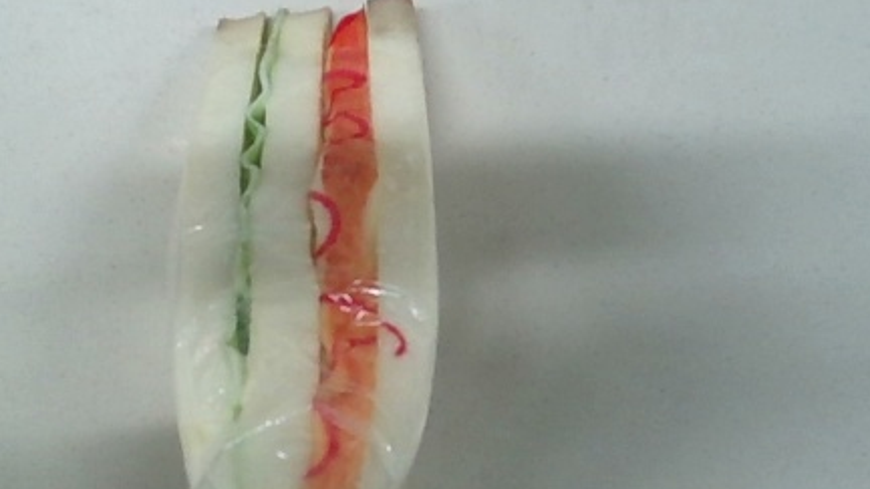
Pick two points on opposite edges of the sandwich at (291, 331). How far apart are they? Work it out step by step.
Actual size ≈ 4.7 cm
Opposite edges: (173, 333), (437, 329)
Size in the image = √((437 - 173)² + (333 - 329)²) = 264 px
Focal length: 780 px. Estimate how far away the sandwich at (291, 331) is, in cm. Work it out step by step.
Distance = focal length · actual size / size in the image = 780 · 4.7 / 264 = 13.9 cm
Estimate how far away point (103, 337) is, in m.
0.210
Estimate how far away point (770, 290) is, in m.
0.211
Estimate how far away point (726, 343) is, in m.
0.214
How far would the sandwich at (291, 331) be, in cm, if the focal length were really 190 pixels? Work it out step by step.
Distance = focal length · actual size / size in the image = 190 · 4.7 / 264 = 3.4 cm
